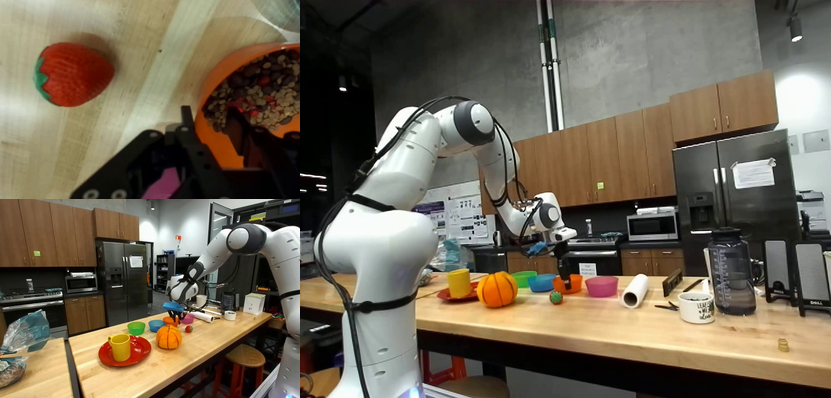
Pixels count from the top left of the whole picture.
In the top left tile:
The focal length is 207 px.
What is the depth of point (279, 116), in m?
0.191
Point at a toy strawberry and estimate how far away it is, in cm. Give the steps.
Position in the image: (74, 75)
Edge pixels: (55, 104), (87, 47)
Size in pixels = sqrt((87 - 55)^2 + (104 - 47)^2) = 65 px
True size: about 4.5 cm
Depth = focal length * true size / size in pixels = 207 * 4.5 / 65 = 14.3 cm
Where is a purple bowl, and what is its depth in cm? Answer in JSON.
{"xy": [163, 184], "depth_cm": 18.5}
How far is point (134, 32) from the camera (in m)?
0.158
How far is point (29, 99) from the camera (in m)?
0.182
